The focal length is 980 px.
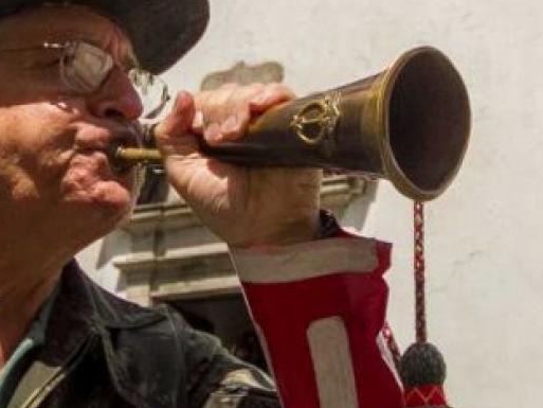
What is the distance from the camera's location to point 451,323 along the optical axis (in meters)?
6.15

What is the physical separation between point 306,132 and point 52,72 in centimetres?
66

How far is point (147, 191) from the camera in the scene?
7.58 meters

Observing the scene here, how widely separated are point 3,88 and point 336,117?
2.58 feet

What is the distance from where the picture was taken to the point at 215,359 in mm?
2282

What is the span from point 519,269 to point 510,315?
0.92 feet

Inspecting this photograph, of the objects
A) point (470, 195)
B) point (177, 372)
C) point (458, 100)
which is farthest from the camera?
point (470, 195)

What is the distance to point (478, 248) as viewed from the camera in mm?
6185

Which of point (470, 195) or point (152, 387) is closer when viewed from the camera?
point (152, 387)

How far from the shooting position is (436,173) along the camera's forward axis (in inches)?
71.4

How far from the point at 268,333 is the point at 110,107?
0.61 m

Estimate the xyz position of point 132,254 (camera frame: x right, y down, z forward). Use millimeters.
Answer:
(-1040, 372, 7551)

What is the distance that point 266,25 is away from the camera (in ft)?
24.6

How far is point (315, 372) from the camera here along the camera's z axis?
1.87 m

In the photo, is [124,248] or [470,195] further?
[124,248]

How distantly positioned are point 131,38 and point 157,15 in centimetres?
9

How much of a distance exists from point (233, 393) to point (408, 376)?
438 millimetres

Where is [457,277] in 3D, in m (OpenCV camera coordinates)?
(1.18, 0.46, 6.21)

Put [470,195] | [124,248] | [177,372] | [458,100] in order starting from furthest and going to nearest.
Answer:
[124,248] > [470,195] > [177,372] > [458,100]

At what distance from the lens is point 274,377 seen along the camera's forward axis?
192 cm

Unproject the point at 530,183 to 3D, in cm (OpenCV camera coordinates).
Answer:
(163, -13, 611)

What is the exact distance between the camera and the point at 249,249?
1.92 meters

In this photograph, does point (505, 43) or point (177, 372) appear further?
point (505, 43)
